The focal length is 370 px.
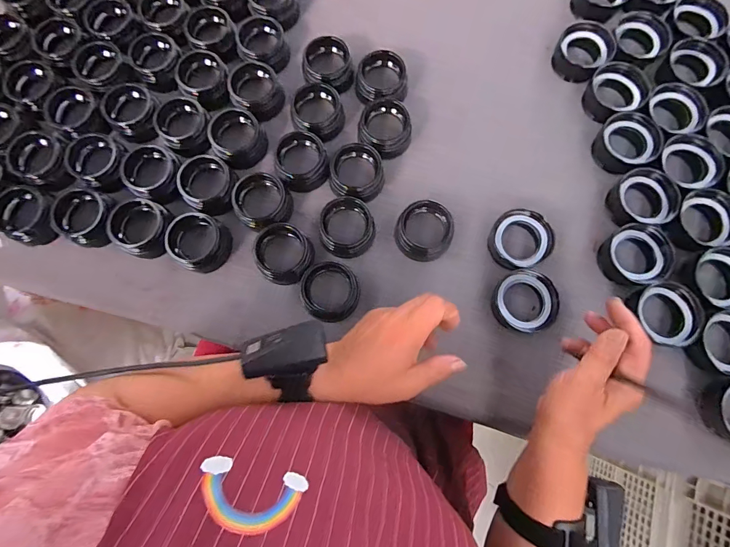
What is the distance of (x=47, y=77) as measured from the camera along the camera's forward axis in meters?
0.473

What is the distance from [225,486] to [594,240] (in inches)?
18.01

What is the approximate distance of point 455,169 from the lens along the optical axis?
469 millimetres

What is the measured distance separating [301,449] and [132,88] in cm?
46.5

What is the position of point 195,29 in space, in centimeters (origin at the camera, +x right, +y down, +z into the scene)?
(-22.0, -31.8, 48.5)

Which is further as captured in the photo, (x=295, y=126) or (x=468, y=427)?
(x=468, y=427)

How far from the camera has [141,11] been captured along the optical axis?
1.612ft

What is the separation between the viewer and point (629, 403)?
30.8 cm

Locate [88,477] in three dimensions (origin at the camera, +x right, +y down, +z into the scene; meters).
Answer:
(-0.157, 0.116, 0.212)

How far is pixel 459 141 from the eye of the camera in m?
0.475

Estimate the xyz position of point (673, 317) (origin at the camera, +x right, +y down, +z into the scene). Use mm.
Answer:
(351, 50, 424)

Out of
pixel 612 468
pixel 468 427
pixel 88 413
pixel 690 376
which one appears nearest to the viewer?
pixel 88 413

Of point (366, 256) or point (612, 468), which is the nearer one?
point (366, 256)

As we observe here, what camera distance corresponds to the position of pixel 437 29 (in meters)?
0.508

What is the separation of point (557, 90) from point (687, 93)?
145mm

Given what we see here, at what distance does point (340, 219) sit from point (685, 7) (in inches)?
20.96

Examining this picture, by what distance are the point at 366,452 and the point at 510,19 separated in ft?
1.896

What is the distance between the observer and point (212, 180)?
45.7cm

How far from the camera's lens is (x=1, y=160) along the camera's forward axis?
0.446m

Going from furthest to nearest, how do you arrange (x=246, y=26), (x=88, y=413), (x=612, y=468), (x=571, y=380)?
1. (x=612, y=468)
2. (x=246, y=26)
3. (x=571, y=380)
4. (x=88, y=413)

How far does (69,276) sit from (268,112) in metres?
0.347

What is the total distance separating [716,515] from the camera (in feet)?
1.927
